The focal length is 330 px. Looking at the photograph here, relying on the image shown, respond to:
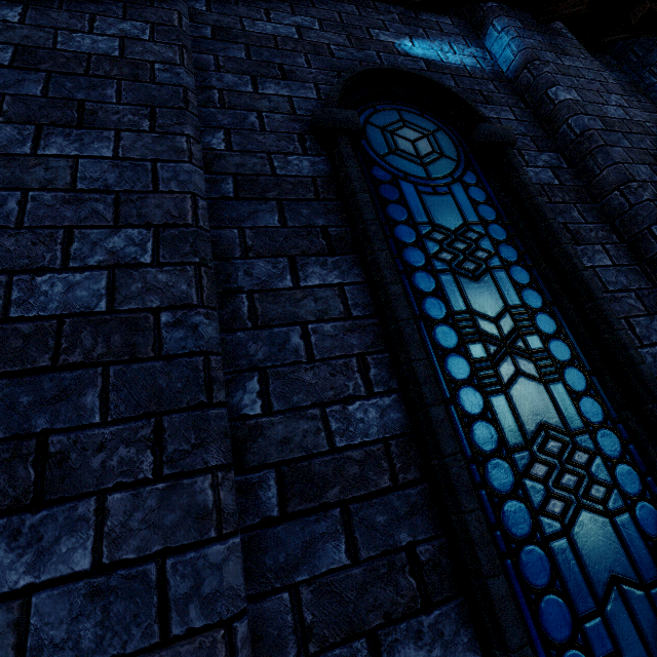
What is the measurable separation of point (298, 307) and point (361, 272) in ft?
1.34

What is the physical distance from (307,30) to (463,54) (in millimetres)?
1541

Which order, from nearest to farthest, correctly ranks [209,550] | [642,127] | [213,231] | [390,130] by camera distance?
[209,550], [213,231], [390,130], [642,127]

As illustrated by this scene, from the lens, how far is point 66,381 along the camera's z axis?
3.27 feet

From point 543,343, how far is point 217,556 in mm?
1835

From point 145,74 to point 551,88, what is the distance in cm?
313

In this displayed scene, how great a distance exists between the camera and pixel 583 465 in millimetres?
1543

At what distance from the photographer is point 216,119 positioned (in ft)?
6.44

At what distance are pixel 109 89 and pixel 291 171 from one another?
36.4 inches

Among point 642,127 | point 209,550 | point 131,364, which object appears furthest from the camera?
point 642,127

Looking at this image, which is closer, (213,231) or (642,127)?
(213,231)

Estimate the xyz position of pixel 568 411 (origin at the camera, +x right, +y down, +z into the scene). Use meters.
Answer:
(1.21, 0.42, 1.66)

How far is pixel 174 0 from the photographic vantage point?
203 centimetres

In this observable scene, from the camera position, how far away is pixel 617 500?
1.50m

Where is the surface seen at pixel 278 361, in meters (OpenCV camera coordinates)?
(-0.21, 0.14, 1.40)

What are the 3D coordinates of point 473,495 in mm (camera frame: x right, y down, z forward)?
(540, 620, 1221)

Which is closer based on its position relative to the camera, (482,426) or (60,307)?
(60,307)

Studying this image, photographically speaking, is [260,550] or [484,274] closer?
[260,550]

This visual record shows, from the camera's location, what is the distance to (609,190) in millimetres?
2439

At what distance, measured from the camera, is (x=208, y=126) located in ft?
6.31

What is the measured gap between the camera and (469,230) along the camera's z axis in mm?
2086

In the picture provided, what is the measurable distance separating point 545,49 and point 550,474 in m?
3.79

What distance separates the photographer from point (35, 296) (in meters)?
1.08
